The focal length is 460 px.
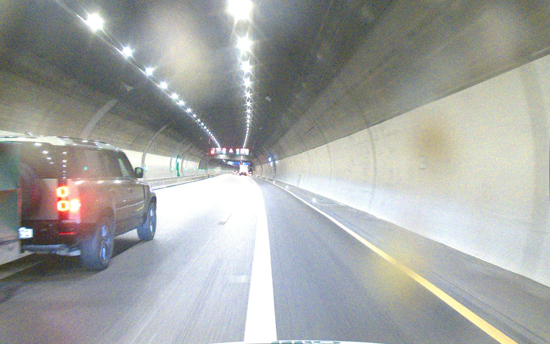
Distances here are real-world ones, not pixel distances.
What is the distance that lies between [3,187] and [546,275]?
6946mm

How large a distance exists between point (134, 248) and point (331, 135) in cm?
1695

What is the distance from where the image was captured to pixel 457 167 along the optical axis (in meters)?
9.85

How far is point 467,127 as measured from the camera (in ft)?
29.9

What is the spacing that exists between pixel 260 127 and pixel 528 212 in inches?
1867

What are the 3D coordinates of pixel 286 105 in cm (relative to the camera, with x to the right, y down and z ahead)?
(45, -417, 3186)

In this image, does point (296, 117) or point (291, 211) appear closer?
point (291, 211)

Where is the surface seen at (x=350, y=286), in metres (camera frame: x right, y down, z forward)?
(0.94, 1.48, 6.12)

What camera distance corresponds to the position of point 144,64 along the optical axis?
28.7 metres

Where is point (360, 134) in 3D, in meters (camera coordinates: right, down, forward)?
(3.23, -1.32, 18.46)

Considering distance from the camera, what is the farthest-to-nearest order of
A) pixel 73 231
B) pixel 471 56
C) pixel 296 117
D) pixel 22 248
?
pixel 296 117, pixel 471 56, pixel 73 231, pixel 22 248

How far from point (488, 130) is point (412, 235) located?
3026 mm

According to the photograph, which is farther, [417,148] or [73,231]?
[417,148]

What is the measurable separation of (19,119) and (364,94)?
17762 mm

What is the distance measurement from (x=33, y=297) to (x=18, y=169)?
4.91 feet

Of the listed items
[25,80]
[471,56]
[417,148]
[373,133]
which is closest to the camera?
[471,56]

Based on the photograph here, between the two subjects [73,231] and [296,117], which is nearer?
[73,231]

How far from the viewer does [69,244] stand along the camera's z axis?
18.4ft

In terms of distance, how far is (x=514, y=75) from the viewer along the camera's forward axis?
7193 millimetres

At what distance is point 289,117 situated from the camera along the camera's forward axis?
34.9 meters

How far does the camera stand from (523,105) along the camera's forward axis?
715 centimetres

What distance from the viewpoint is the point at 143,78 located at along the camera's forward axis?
31705 millimetres

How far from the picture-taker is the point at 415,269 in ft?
23.5
